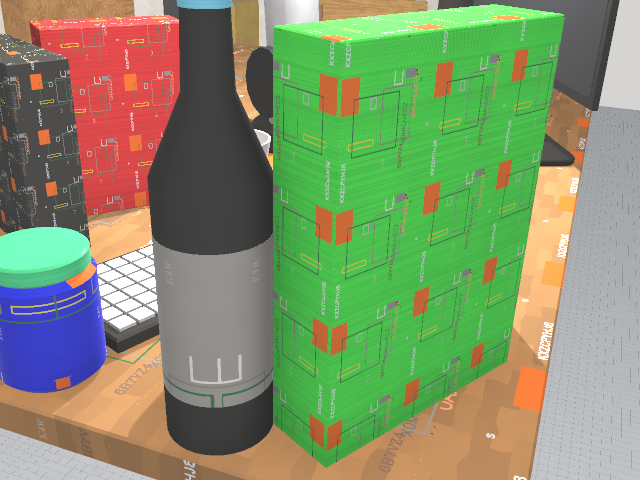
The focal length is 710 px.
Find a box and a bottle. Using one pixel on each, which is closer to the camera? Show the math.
Box: at (117, 98), depth: about 79.4 cm
Bottle: at (213, 248), depth: about 41.2 cm
Depths: 41.2 < 79.4
Closer: bottle
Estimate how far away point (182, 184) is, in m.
0.400
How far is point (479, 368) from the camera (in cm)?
55.9
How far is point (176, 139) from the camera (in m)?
0.402
